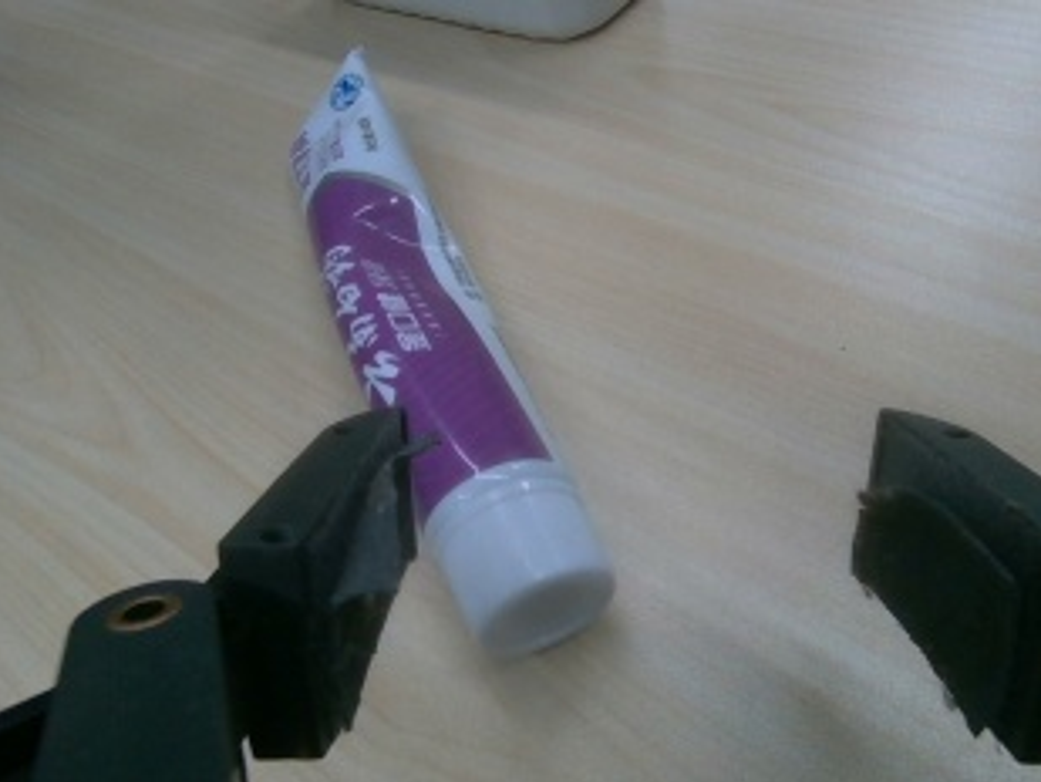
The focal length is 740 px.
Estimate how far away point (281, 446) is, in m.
0.18
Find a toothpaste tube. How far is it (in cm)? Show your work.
Position in the image: (422, 362)
Edge pixels: (364, 390), (494, 328)
Span in the image = sqrt((494 - 364)^2 + (390 - 328)^2) = 144 px
Real span: about 3.1 cm
Distance = focal length * real span / span in the image = 740 * 3.1 / 144 = 15.9 cm
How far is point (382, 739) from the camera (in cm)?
13.5
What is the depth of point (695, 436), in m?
0.16
